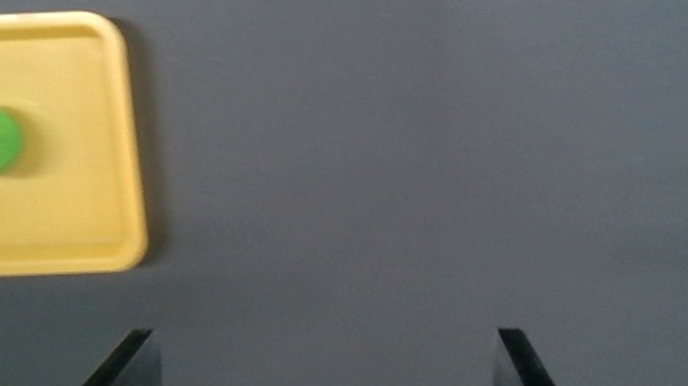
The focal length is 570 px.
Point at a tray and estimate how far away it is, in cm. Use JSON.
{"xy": [63, 213], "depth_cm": 60.4}
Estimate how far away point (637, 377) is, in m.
0.65
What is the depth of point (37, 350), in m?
0.63
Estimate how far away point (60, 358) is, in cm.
63.5
